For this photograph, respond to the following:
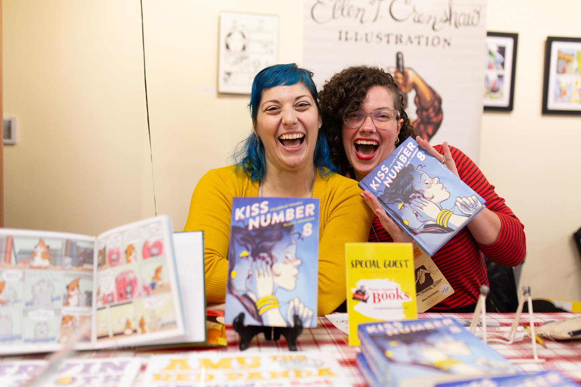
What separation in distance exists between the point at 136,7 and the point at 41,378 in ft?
7.18

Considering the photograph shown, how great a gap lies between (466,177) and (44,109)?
2310 mm

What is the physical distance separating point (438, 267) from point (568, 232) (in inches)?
70.9

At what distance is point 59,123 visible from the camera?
7.26 feet

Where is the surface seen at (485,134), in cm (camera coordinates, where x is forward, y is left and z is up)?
(246, -130, 39)

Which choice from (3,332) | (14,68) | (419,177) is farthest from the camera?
(14,68)

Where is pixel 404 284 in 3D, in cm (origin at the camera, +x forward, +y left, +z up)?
(84, -26, -20)

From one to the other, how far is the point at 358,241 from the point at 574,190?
224 centimetres

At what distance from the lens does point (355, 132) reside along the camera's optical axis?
1476 millimetres

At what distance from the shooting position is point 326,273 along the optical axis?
41.9 inches

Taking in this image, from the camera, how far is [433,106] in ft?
7.32

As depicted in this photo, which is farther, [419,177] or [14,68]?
[14,68]

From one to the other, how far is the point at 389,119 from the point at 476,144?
1.07 m

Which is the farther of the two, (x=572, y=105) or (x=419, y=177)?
(x=572, y=105)

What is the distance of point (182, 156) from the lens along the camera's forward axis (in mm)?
2309

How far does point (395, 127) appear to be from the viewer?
1.49 meters

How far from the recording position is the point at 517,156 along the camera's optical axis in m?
2.50

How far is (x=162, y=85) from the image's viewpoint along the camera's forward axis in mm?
2264

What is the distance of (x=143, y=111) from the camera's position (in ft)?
7.41

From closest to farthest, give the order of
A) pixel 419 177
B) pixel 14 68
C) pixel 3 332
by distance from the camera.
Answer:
pixel 3 332 < pixel 419 177 < pixel 14 68

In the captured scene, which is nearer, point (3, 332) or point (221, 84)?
point (3, 332)

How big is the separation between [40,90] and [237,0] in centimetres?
128

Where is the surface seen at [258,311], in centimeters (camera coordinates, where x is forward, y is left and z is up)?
(76, 7, -24)
